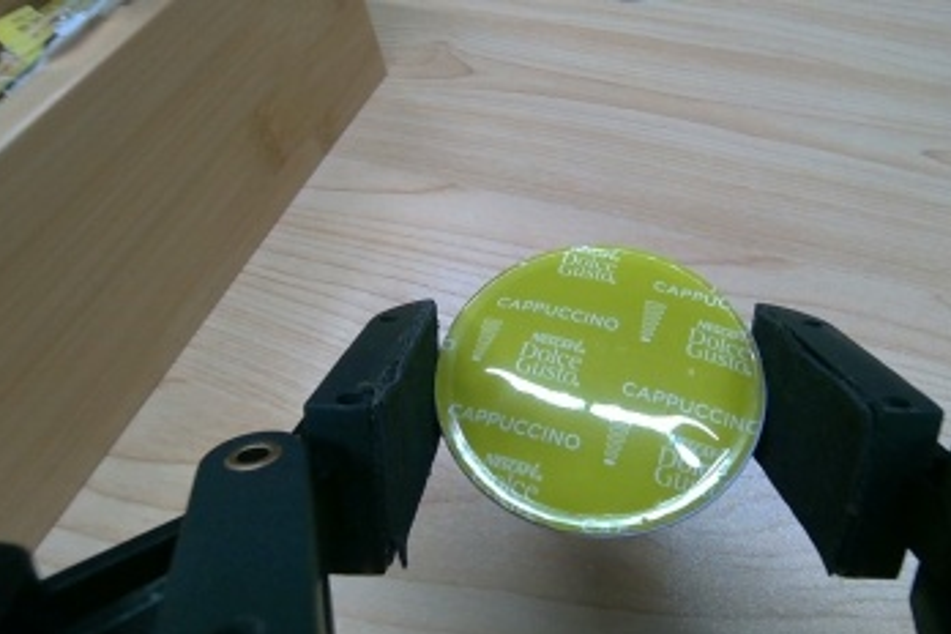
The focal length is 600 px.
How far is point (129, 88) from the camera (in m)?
0.145
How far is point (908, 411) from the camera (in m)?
0.068
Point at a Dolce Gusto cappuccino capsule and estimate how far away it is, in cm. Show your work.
Location: (599, 383)
Endpoints: (439, 380), (763, 402)
Span in the image = √((763 − 439)² + (402 − 380)²) = 325 px
Real span ≈ 4.6 cm
Distance from the camera = focal length × real span / span in the image = 600 × 4.6 / 325 = 8.5 cm
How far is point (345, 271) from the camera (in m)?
0.193
